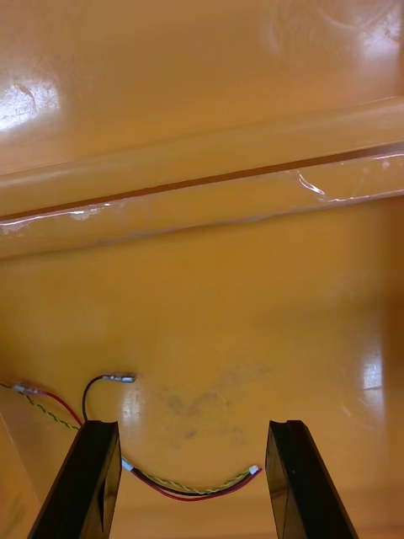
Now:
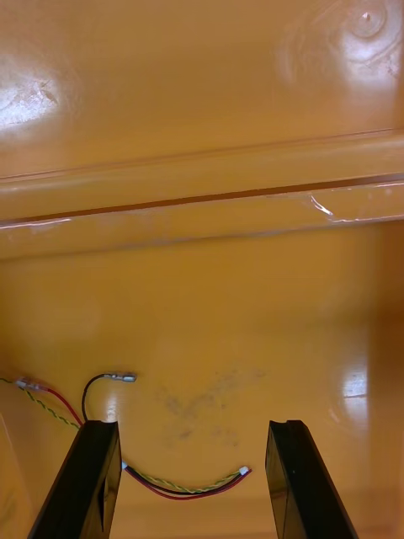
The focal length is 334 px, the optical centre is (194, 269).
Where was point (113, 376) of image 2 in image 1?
[111, 377]
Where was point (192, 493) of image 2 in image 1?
[201, 494]
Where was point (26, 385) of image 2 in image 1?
[25, 389]
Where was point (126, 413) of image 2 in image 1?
[130, 415]
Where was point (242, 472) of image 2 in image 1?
[252, 472]
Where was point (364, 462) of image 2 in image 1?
[381, 458]
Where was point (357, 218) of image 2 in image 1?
[351, 196]
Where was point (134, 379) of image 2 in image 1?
[133, 379]
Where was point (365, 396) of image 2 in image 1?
[380, 388]
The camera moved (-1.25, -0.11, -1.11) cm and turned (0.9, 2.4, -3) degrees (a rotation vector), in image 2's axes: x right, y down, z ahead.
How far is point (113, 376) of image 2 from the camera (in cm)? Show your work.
Same point in image 1: (111, 377)
Lens distortion: small
Without the rotation = (111, 377) rotated by (-0.9, -2.4, 3) degrees = (90, 379)
Shift in x = 90 − 113 = -23 px
Pixels from centre = 90 − 194 = -104 px
Depth = (focal length × move right − pixels from centre × move ahead) ÷ shift = (334 × (-1.25) − (-104) × (-1.11)) ÷ (-23) = (-417.5 − 115.44) ÷ (-23) = -532.94 ÷ (-23) = 23.2 cm
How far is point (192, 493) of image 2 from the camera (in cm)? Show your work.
Same point in image 1: (201, 494)
Lens distortion: small
Without the rotation = (201, 494) rotated by (-0.9, -2.4, 3) degrees = (175, 502)
Shift in x = 175 − 192 = -17 px
Pixels from centre = 175 − 194 = -19 px
Depth = (focal length × move right − pixels from centre × move ahead) ÷ shift = (334 × (-1.25) − (-19) × (-1.11)) ÷ (-17) = (-417.5 − 21.09) ÷ (-17) = -438.59 ÷ (-17) = 25.8 cm
